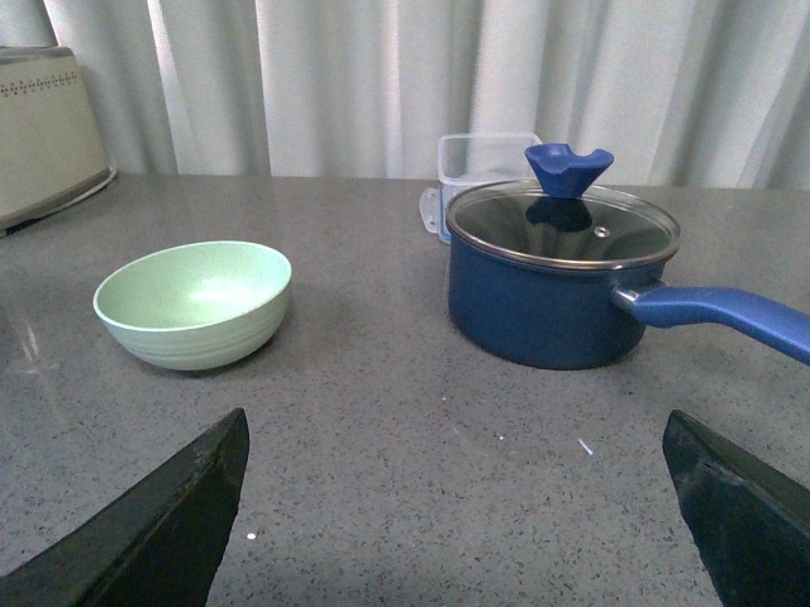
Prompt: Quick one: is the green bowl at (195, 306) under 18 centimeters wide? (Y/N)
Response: Y.

